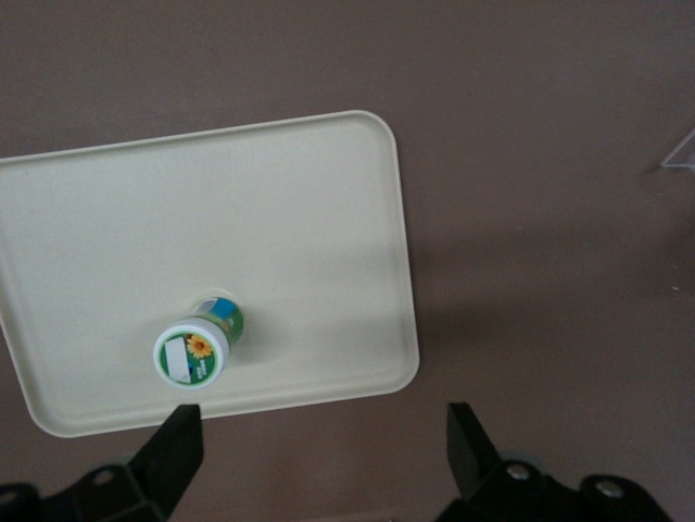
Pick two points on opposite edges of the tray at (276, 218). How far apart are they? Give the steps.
Actual span ≈ 27.0 cm
Opposite edges: (184, 135), (222, 415)
Apparent span = √((222 - 184)² + (415 - 135)²) = 283 px
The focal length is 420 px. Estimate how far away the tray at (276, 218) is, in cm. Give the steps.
Distance from the camera = focal length × actual span / apparent span = 420 × 27.0 / 283 = 40.1 cm
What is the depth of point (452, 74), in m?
0.365
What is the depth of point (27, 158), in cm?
36.0
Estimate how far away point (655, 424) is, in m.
0.446
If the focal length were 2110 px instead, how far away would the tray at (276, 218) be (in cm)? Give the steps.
Distance from the camera = focal length × actual span / apparent span = 2110 × 27.0 / 283 = 201.3 cm
